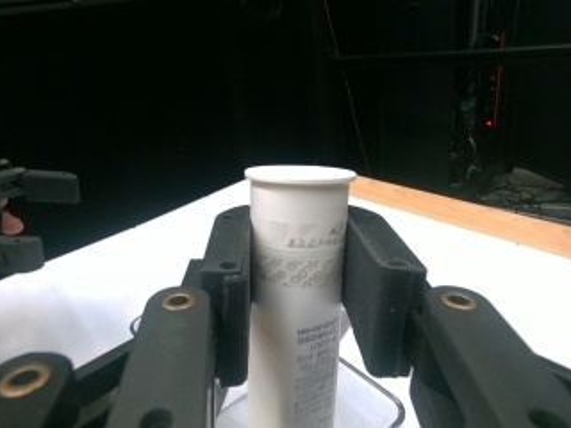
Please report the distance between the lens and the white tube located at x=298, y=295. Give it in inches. 3.6
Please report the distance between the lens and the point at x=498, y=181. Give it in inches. 84.3
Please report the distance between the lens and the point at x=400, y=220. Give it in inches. 18.5
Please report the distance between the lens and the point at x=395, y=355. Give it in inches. 3.1
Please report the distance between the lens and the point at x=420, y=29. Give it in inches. 60.0
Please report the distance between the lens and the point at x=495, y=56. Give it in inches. 42.5
